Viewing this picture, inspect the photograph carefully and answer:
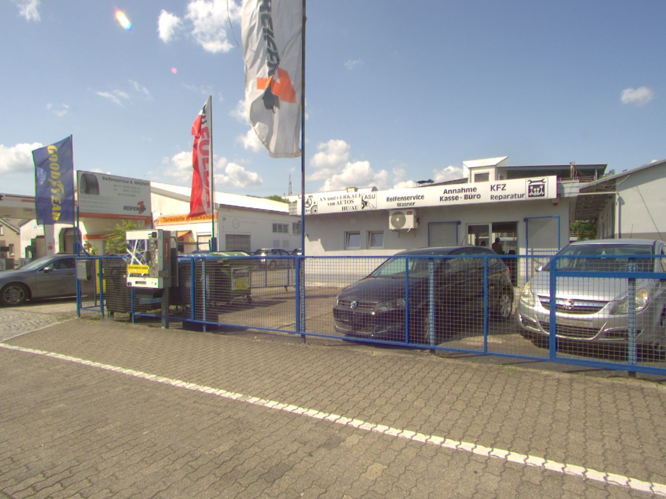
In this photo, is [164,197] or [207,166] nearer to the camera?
[207,166]

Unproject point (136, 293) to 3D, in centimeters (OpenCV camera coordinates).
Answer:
(-395, 86, 830)

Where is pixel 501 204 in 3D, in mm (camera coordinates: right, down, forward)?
(5394, -1384, 13731)

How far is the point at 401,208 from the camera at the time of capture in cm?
1463

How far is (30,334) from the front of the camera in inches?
287

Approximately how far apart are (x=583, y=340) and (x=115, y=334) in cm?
705

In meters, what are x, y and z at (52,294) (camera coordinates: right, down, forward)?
(-8.36, 1.29, 12.22)

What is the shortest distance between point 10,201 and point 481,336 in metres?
29.1

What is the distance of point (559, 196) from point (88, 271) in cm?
1283

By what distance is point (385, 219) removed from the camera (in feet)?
51.4

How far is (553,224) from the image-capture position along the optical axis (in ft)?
42.6

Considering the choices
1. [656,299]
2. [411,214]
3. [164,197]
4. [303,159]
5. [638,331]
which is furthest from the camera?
[164,197]

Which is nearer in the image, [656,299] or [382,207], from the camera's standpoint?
[656,299]

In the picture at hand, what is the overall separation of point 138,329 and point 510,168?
248 feet

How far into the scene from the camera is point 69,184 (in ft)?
55.1

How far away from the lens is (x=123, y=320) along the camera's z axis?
931 centimetres

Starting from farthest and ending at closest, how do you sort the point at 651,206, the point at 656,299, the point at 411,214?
the point at 651,206, the point at 411,214, the point at 656,299

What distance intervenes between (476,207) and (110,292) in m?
11.1

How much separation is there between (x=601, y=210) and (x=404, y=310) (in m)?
47.2

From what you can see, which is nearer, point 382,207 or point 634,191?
point 382,207

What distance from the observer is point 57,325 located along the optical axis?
26.7ft

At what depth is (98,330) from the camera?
7.41 meters

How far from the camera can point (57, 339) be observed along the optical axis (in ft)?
22.7
